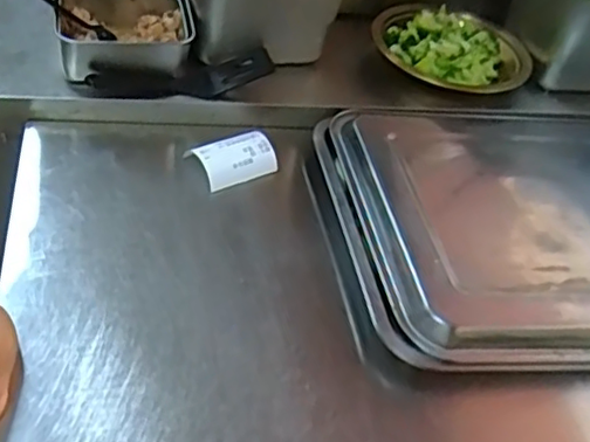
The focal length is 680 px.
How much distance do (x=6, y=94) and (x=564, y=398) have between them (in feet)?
1.840

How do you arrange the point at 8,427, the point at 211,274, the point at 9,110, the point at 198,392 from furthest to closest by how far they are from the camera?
the point at 9,110 > the point at 211,274 > the point at 198,392 > the point at 8,427

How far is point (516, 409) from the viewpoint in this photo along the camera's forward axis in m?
0.578

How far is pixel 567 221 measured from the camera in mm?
681

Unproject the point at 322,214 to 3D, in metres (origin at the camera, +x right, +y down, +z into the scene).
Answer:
(0.022, -0.008, 0.651)

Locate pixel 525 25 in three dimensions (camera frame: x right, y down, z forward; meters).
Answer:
(0.269, -0.237, 0.853)

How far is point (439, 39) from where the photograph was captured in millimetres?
787

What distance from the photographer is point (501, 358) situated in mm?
586

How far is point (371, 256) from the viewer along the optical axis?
0.614 meters

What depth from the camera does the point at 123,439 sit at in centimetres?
48.5

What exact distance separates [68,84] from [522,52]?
507mm

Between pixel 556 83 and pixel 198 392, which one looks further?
pixel 556 83

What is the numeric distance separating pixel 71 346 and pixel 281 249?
20.3cm

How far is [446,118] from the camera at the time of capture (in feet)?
2.549

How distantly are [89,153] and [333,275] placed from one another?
26.4 cm

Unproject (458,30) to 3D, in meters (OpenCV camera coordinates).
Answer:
(0.184, -0.221, 0.811)

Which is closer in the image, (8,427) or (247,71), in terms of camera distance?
(8,427)

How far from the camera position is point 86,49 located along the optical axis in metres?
0.650

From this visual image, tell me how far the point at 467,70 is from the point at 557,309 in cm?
29.5

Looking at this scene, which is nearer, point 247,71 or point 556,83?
point 247,71

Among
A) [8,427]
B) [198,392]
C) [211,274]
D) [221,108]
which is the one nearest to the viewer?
[8,427]

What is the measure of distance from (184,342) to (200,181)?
0.166m

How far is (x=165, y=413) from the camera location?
506mm
